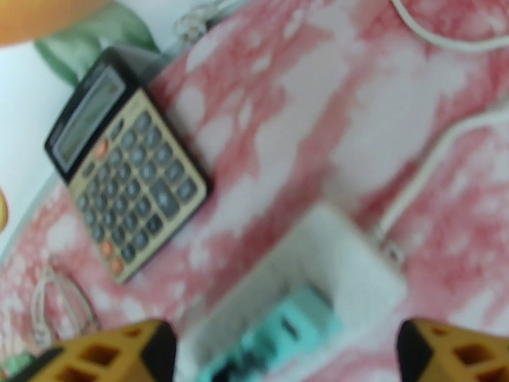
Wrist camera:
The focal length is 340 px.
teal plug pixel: <301, 317>
